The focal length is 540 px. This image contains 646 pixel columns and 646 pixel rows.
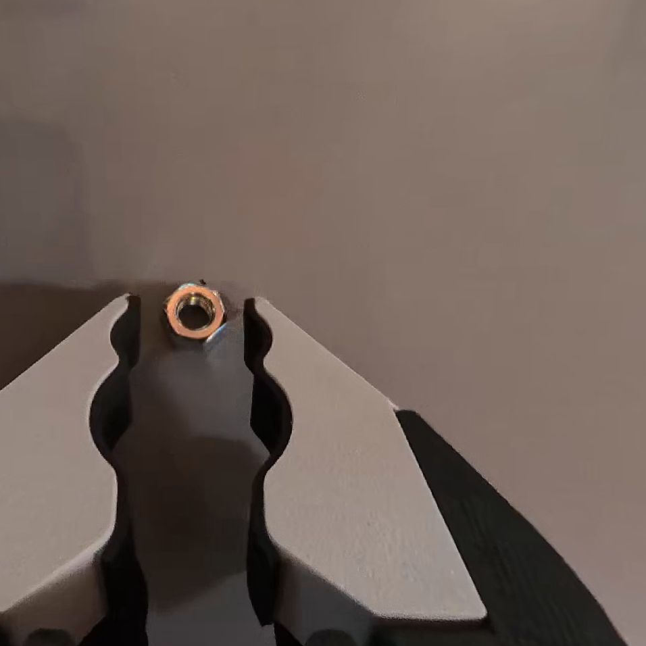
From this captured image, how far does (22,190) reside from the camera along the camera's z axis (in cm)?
15.0

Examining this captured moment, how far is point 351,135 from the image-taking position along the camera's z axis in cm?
19.3

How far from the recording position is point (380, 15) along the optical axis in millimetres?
216

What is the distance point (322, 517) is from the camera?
76mm

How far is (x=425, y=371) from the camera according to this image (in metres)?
0.170

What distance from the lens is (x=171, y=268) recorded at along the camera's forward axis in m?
0.156

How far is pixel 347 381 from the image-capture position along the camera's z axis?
106 mm

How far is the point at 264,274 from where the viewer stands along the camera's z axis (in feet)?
0.542
